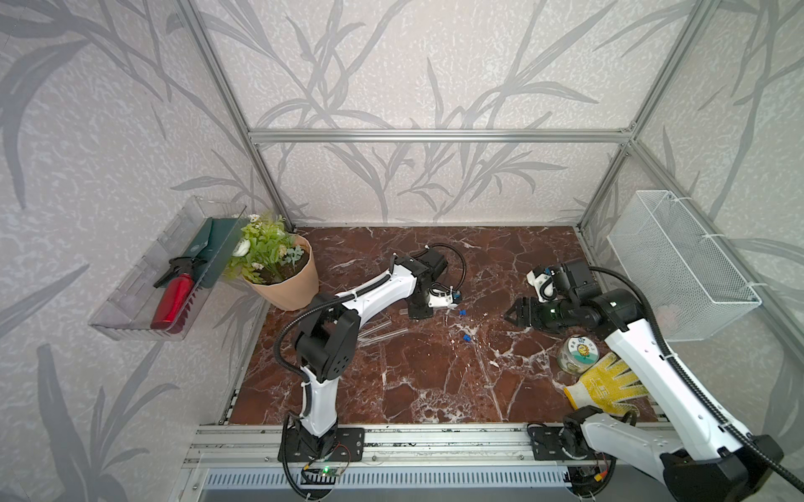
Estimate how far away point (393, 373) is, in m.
0.86
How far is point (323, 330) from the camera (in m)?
0.54
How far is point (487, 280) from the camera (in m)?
1.07
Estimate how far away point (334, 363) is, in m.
0.50
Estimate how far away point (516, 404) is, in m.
0.81
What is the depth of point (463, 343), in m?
0.92
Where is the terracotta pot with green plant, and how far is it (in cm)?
(280, 267), 95.4 cm
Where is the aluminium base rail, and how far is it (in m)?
(503, 449), 0.748 m
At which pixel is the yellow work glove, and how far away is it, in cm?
(599, 387), 83.3 cm
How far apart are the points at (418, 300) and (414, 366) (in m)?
0.23
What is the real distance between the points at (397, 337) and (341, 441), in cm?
29.7
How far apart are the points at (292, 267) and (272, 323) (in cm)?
19.0
